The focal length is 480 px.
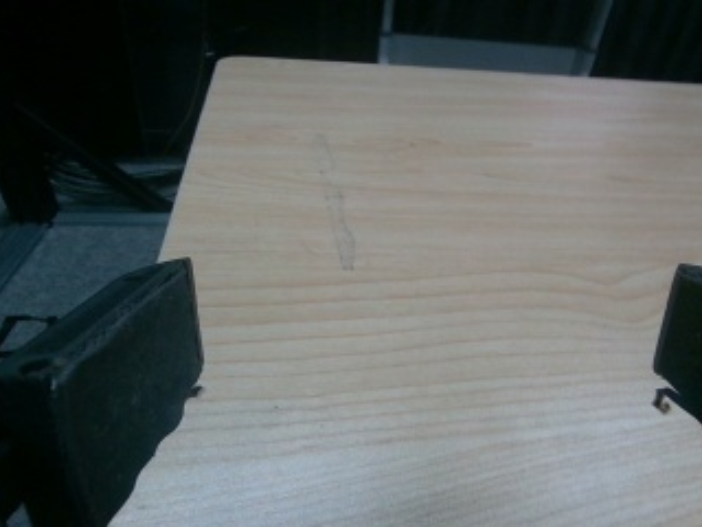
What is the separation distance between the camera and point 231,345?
0.17 m

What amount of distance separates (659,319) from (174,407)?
0.660 feet

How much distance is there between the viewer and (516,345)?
0.594 ft

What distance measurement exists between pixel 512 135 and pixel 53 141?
1.06 meters

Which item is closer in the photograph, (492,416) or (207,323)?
(492,416)

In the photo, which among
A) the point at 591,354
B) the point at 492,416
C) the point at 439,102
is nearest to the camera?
the point at 492,416

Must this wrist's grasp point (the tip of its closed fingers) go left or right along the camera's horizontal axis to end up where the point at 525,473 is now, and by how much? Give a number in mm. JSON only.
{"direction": "right", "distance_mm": 35}

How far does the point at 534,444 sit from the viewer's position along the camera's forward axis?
0.15 metres

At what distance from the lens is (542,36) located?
114.5 centimetres

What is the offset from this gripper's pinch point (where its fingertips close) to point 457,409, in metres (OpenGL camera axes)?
(0.018, -0.041, -0.043)

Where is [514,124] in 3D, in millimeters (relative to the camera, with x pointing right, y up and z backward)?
(134, 114, -381)

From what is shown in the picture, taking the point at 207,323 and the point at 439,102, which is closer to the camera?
the point at 207,323

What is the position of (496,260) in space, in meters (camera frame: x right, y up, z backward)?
(0.071, 0.002, -0.226)

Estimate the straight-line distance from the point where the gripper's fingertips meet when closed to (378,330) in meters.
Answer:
0.07

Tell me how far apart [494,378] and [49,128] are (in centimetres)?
117.8

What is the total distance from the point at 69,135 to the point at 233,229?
1.06 meters

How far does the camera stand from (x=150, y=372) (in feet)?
0.24

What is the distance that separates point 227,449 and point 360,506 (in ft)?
0.14

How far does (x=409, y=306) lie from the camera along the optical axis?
0.20 m

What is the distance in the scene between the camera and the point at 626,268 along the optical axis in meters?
0.23

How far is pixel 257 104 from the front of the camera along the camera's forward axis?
369mm

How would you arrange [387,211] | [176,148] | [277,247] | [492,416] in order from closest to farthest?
1. [492,416]
2. [277,247]
3. [387,211]
4. [176,148]

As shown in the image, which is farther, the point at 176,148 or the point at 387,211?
the point at 176,148

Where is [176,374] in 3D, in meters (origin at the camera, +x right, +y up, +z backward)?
(-0.029, -0.018, -0.081)

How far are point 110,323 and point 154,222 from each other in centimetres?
119.2

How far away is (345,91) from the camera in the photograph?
0.41 m

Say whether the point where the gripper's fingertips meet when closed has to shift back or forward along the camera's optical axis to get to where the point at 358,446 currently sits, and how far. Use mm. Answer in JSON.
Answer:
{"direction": "forward", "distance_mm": 31}
